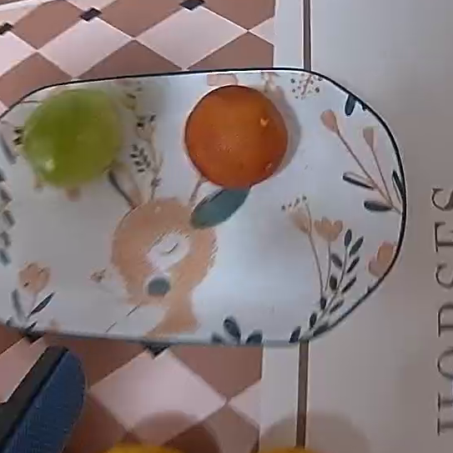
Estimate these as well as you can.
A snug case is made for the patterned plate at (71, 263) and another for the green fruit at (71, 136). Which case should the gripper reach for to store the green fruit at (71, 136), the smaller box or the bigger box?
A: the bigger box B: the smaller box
B
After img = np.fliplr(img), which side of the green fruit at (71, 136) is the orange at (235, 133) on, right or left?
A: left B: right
A
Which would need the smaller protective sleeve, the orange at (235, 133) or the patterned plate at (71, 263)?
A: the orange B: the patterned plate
A
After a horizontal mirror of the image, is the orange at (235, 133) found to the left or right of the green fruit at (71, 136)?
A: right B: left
B
